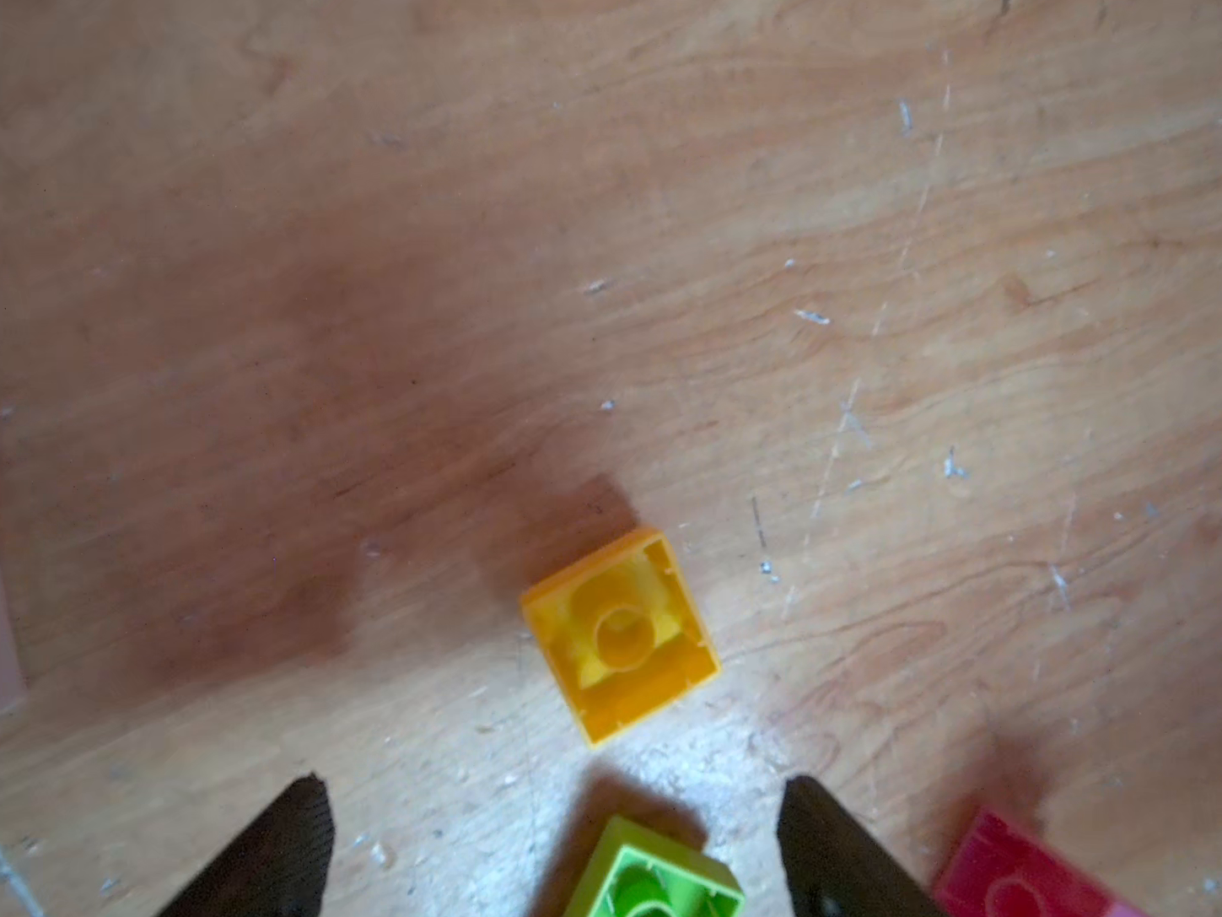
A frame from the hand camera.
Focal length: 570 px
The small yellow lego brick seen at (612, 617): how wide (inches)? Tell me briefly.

The small yellow lego brick seen at (612, 617): about 1.2 inches.

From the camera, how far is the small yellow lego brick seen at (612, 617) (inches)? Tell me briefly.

I'd estimate 4.7 inches.

